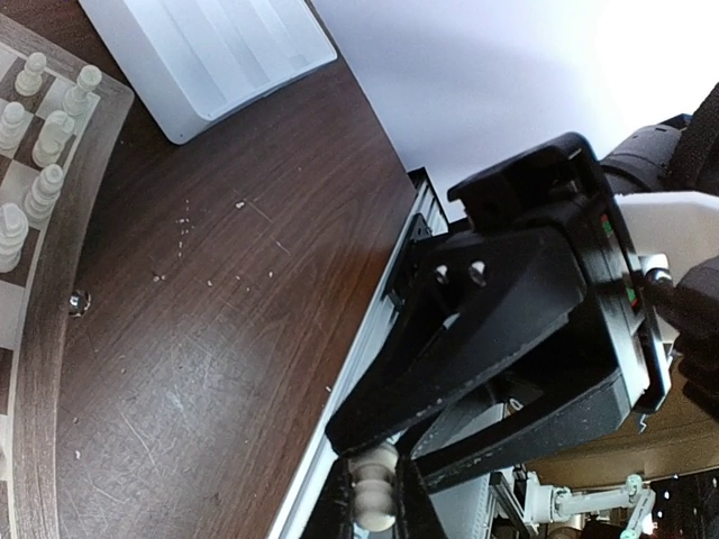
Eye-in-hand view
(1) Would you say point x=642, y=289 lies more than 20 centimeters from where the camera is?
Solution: No
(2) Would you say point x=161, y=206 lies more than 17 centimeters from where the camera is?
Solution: Yes
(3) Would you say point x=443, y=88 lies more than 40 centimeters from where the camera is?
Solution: Yes
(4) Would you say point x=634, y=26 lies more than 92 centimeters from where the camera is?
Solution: No
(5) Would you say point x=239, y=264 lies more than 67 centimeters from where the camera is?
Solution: No
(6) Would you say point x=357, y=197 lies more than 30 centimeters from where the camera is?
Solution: Yes
